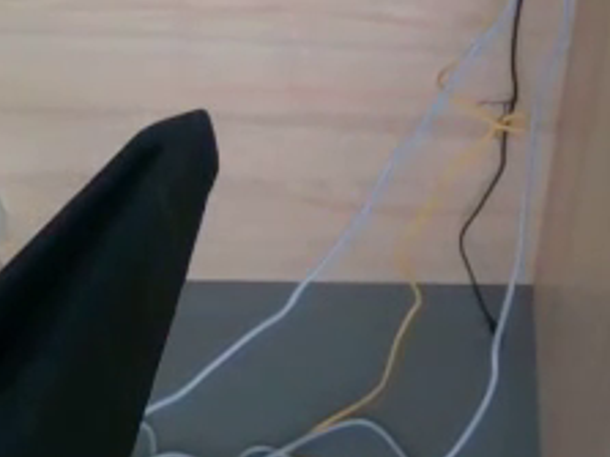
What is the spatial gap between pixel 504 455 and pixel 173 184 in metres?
0.94

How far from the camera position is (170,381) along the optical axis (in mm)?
1109

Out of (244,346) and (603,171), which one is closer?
(603,171)

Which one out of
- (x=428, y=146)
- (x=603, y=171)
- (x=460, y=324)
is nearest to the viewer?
(x=603, y=171)

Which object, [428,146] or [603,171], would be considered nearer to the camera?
[603,171]

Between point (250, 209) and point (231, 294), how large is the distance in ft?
0.43

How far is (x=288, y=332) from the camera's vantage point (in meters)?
1.11

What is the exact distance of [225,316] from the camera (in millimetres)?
1139

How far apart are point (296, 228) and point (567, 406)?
414mm

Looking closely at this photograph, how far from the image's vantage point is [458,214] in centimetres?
102.3

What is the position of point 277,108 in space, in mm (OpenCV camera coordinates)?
(-26, -122, 945)

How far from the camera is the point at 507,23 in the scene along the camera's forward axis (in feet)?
2.67

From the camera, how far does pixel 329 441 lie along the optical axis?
103.0 cm

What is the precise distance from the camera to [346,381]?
3.498 feet

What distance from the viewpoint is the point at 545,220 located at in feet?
3.17

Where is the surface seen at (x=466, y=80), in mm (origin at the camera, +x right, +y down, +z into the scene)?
(157, -144, 873)

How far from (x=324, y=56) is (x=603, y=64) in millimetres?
315

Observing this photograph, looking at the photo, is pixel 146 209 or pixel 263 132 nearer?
pixel 146 209

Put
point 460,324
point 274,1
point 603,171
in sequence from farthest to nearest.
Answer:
point 460,324, point 274,1, point 603,171

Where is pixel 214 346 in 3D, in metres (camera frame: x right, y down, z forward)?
(-0.100, 0.139, 1.119)

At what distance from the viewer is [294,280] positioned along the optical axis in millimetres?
1166

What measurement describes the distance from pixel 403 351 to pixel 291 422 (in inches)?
5.87

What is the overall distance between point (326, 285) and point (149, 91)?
33.5cm
